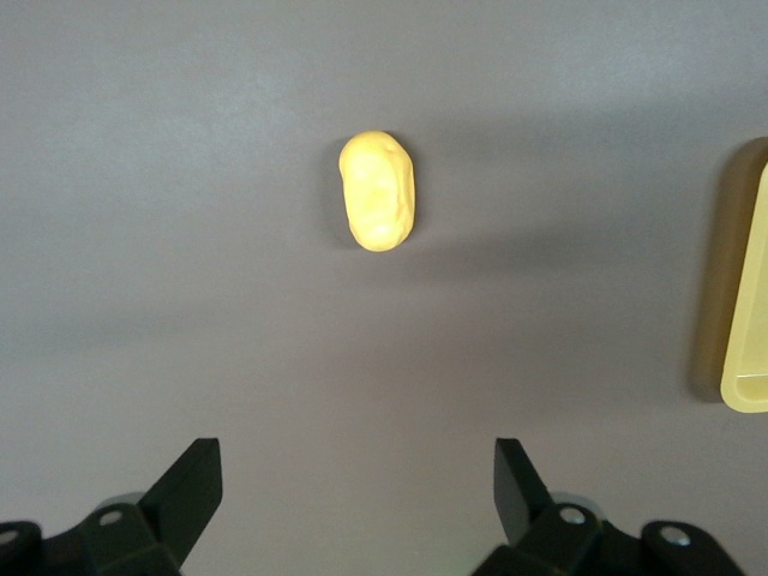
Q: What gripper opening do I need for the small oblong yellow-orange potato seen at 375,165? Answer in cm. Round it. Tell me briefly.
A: 5 centimeters wide.
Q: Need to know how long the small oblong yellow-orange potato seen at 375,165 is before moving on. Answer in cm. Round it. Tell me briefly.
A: That's around 9 centimeters.
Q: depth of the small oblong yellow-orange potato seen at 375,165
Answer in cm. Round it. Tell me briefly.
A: Depth: 34 centimeters.
